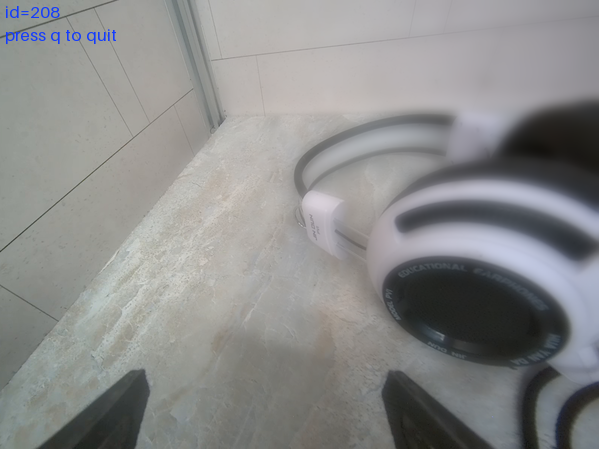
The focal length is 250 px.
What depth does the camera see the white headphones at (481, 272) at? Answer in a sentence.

The photo places the white headphones at (481, 272) at a depth of 10.8 centimeters.

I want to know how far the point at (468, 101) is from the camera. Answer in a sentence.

Along the camera's viewing axis, the point at (468, 101) is 38.7 centimeters out.

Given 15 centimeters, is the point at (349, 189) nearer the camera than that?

no

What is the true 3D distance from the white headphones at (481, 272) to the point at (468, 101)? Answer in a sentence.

The real-world distance between the white headphones at (481, 272) and the point at (468, 101) is approximately 36.3 centimeters.

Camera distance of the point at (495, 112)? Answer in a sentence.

Relative to the camera, the point at (495, 112) sits at a depth of 36.6 centimeters.

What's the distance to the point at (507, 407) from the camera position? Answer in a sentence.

The point at (507, 407) appears at a camera distance of 14.4 centimeters.

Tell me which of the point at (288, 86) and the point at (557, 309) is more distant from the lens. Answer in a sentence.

Ranking the point at (288, 86) and the point at (557, 309) by depth, the farther comes out as the point at (288, 86).

